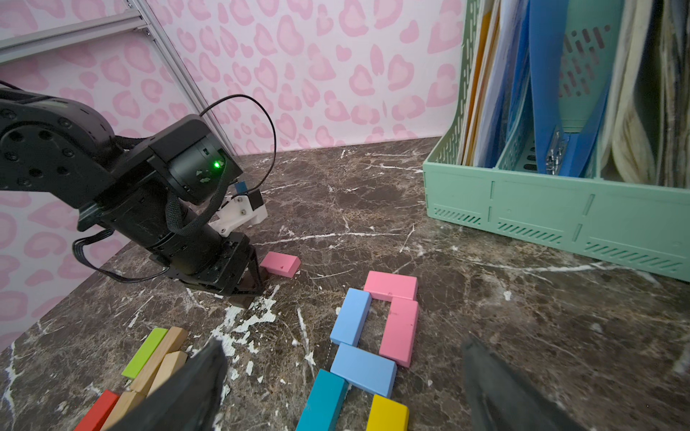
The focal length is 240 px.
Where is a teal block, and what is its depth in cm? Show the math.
Pixel: (320, 413)
Edges: (307, 399), (340, 411)
Span in pixels = √((340 − 307)² + (411 − 399)²) = 35 px
True span ≈ 3.3 cm
Depth = focal length × true span / span in pixels = 240 × 3.3 / 35 = 22.6 cm
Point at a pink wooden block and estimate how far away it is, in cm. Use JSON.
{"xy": [281, 264], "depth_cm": 37.3}
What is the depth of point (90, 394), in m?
0.331
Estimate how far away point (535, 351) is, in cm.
21.8
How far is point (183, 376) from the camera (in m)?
0.074
